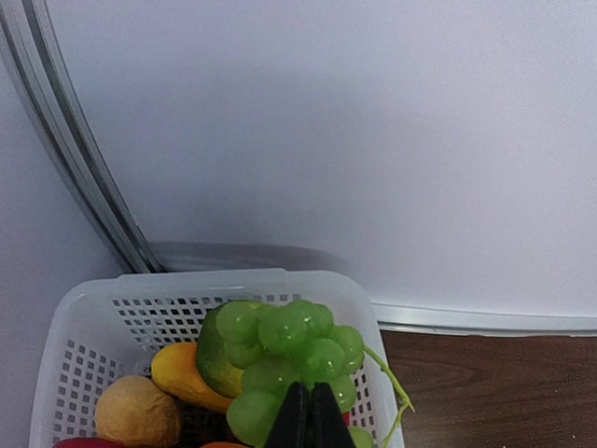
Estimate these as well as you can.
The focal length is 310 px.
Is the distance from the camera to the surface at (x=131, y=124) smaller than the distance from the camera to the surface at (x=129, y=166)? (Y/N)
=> Y
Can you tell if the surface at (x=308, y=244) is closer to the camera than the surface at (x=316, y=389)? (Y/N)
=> N
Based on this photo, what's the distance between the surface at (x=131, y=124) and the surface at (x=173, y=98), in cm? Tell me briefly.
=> Looks like 4.8 centimeters.
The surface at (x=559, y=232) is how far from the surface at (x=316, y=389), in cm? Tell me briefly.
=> Best guess: 26.7 centimeters.
